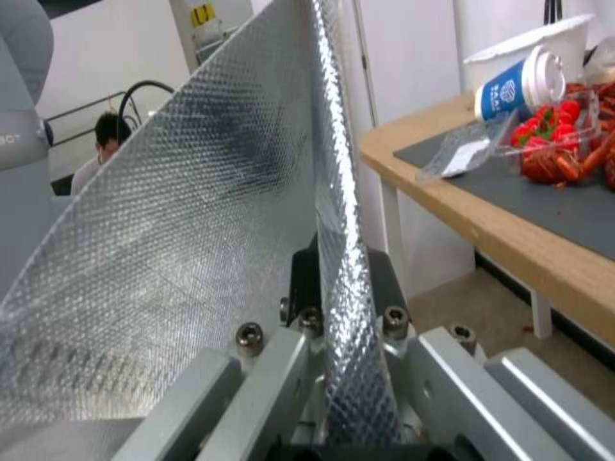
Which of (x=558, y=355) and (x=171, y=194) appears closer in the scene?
(x=171, y=194)

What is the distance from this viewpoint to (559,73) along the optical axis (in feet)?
1.593

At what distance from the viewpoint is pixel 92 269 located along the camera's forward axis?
0.135 meters

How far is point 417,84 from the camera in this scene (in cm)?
130.2

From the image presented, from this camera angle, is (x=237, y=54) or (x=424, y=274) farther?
(x=424, y=274)

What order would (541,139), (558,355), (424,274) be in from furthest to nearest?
(424,274)
(558,355)
(541,139)

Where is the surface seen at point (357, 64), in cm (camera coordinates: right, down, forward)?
(19.7, -51.2, 125.7)

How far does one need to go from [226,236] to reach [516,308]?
1.427m

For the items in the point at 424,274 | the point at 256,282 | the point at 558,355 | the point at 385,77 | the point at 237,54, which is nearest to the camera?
the point at 237,54

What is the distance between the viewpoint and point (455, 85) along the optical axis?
132.1cm

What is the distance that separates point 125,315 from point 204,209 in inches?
2.06

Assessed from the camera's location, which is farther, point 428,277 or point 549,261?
point 428,277

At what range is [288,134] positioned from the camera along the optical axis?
164 mm

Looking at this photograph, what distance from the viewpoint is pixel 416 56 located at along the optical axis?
1274 mm

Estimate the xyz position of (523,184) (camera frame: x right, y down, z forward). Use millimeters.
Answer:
(238, -40, 343)

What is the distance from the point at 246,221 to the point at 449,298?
1478 mm

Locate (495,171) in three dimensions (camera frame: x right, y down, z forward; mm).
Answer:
(239, -58, 396)

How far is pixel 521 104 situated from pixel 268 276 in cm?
51.8

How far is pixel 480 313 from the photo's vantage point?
1306 mm

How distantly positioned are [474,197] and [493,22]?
1.017m

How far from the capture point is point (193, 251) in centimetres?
15.9

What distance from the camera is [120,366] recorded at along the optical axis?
0.475 ft

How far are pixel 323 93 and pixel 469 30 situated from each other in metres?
1.402
